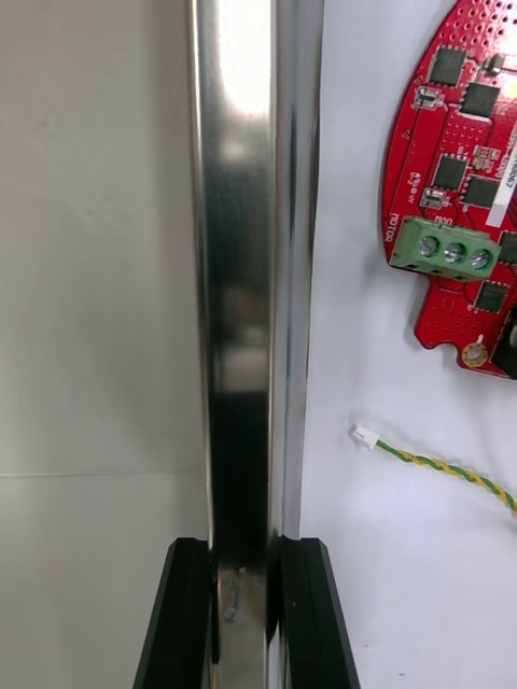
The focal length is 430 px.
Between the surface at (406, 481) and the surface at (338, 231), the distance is three inches.
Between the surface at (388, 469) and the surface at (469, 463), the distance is one inch.
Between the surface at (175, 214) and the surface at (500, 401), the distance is four inches.
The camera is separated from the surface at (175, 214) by four inches.
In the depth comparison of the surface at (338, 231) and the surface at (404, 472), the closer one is the surface at (338, 231).
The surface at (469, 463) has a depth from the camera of five inches.
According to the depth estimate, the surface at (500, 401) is four inches from the camera.
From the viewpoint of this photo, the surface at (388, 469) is five inches away.
